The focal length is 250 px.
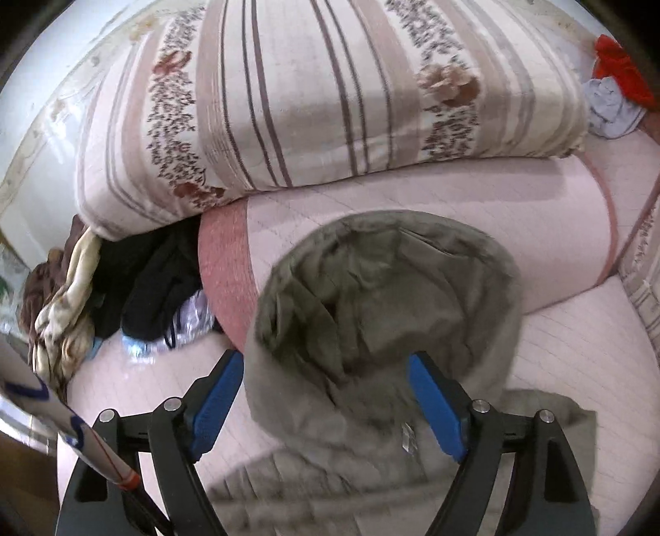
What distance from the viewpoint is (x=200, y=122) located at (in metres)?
0.195

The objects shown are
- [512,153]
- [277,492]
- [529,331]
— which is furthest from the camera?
[529,331]

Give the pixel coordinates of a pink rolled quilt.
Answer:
[543, 230]

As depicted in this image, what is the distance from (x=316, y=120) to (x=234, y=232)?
6.33 inches

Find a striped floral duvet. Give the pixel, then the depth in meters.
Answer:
(330, 95), 0.193 meters

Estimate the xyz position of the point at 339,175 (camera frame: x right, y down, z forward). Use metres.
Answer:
(0.016, -0.124, 0.270)

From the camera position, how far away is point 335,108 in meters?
0.205

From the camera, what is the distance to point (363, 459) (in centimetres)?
21.3

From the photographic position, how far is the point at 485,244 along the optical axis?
187 mm

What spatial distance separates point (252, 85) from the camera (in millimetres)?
176

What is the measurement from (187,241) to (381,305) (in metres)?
0.312

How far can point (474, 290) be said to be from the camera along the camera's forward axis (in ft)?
0.705

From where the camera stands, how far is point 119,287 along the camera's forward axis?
377 mm

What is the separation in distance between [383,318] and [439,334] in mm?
61

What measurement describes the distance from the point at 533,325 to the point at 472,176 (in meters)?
0.254

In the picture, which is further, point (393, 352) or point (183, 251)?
point (183, 251)

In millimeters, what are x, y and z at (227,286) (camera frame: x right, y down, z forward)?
(-123, 2, 302)

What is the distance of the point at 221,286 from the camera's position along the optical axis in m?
0.306

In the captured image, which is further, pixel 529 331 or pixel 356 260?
pixel 529 331
